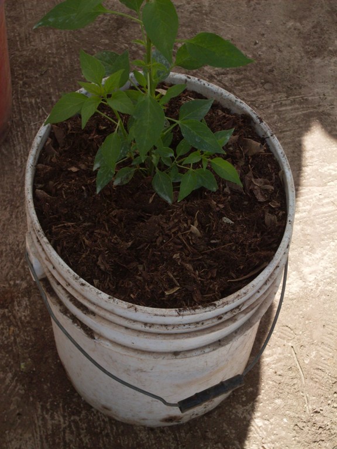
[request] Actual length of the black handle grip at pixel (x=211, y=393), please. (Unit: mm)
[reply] 85 mm or so.
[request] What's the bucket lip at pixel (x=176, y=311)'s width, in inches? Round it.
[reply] Approximately 11 in.
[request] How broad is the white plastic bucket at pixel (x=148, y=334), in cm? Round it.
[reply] 28 cm wide.
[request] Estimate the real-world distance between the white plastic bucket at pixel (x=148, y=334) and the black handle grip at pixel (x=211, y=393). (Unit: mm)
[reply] Estimated: 160 mm.
